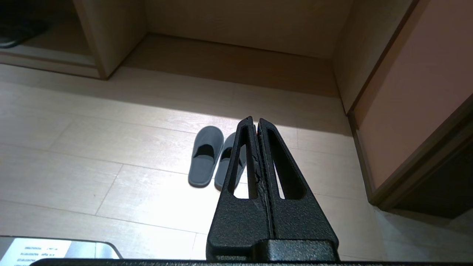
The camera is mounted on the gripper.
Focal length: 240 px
Width-wise, the grey-blue fabric slipper at 209,137 comes in at 3.8 inches.
The grey-blue fabric slipper at 209,137 lies at roughly 35.3 inches from the camera.
